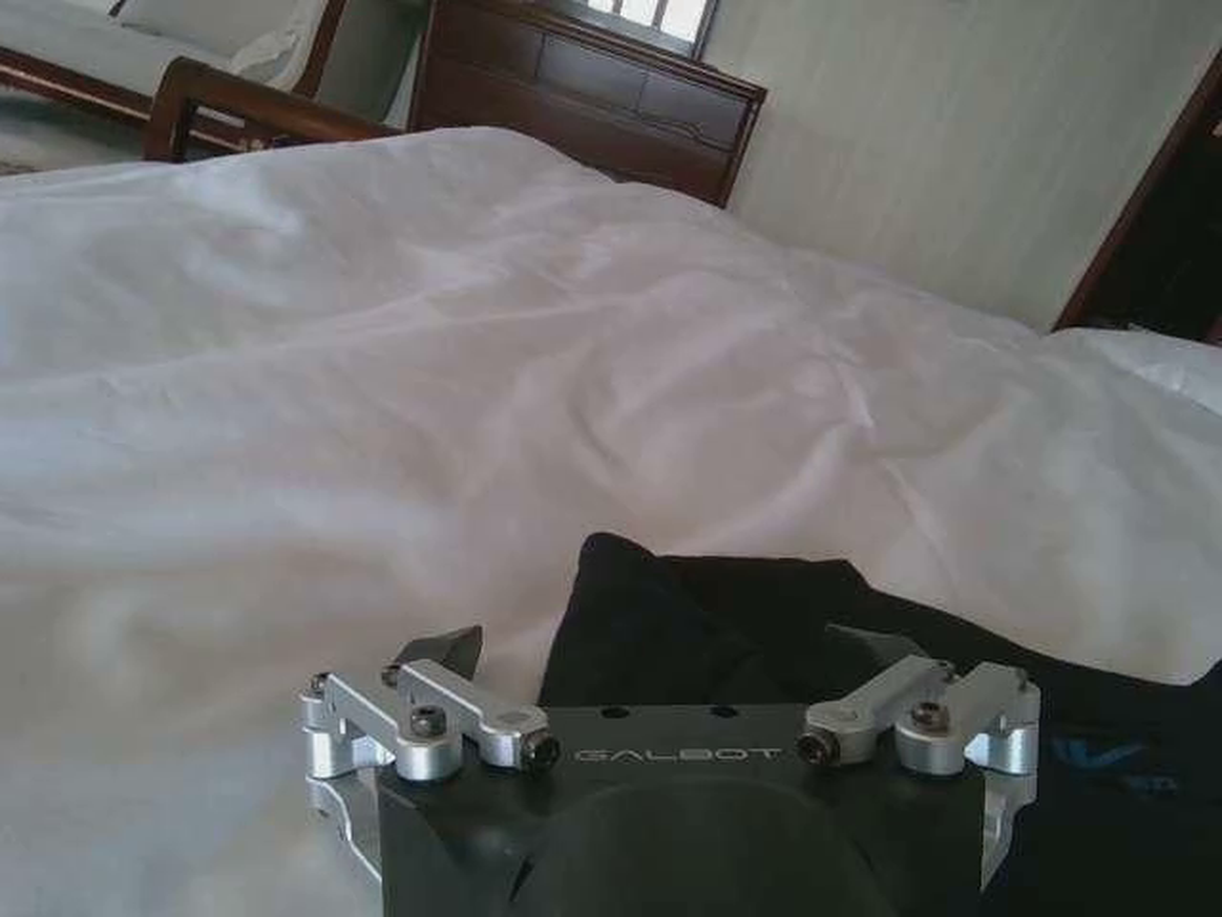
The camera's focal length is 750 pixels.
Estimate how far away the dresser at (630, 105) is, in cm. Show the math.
Real span ≈ 113.6 cm
Edge pixels: (423, 54), (749, 135)
Apparent span = √((749 - 423)² + (135 - 54)²) = 336 px
Depth = focal length × real span / apparent span = 750 × 113.6 / 336 = 253.6 cm
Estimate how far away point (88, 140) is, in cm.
269.1
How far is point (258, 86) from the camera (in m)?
1.224
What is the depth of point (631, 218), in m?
0.886
